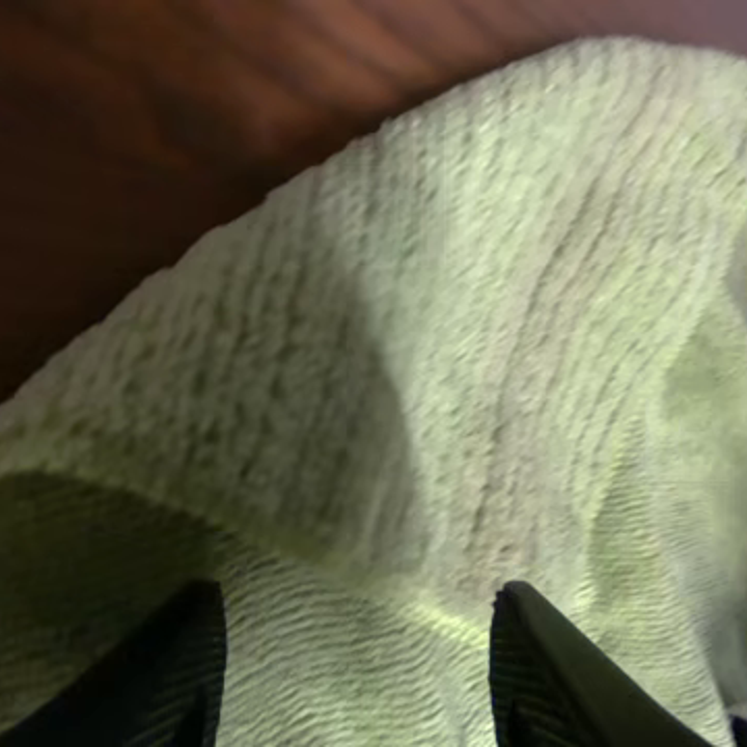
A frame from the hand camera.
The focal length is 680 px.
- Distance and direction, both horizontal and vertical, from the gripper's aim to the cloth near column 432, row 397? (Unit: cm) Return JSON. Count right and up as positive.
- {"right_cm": 1.6, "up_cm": 1.1}
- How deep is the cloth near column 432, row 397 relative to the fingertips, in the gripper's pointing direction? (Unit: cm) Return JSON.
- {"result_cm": 4.4}
